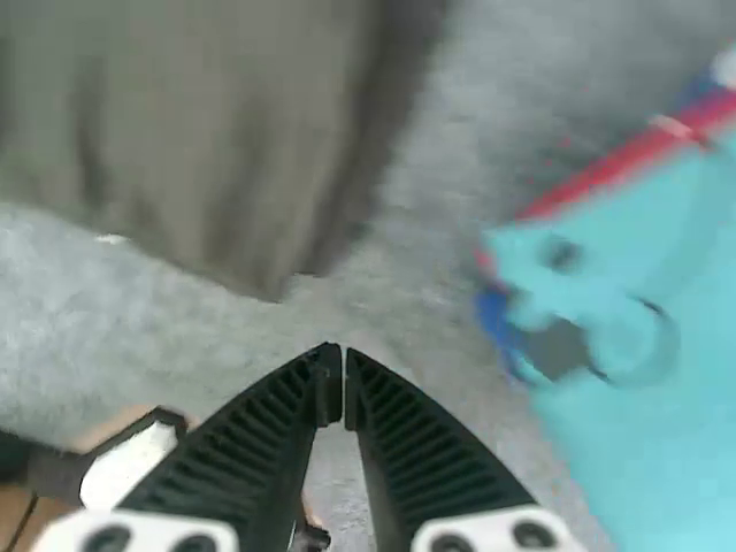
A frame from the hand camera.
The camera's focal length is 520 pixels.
> Report the point-to-point distance between the spot at pixel 55,163 and the spot at pixel 21,258. Answer in millimeters. Tell me briefly.
Estimated: 49 mm.
> Now find how far the spot at pixel 96,207 is from the spot at pixel 224,508. Answer in millimeters. Tell me briefly.
roughly 164 mm
> If I drew a straight line from the spot at pixel 216,169 to the spot at pixel 478,376, how long would it be, in millimeters? Answer in a sentence.
I get 143 mm.
> Tell me the distance from the camera to the spot at pixel 96,207. Answer in millimeters. Answer in a sentence.
The camera is 207 mm from the spot at pixel 96,207.
> Along the camera's depth axis, how much farther is the spot at pixel 216,169 than the spot at pixel 224,508, in millimeters? Tell me briefly.
Estimated 116 mm.
